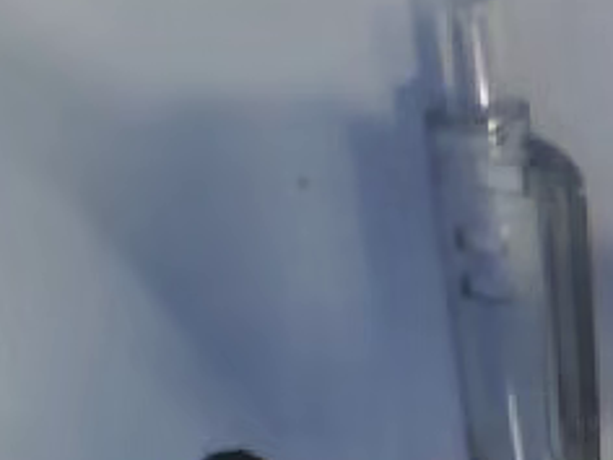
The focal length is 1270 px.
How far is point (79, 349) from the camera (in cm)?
13.4
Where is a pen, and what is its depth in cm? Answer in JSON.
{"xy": [507, 191], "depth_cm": 12.4}
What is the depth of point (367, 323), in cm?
13.5
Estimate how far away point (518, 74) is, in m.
0.127
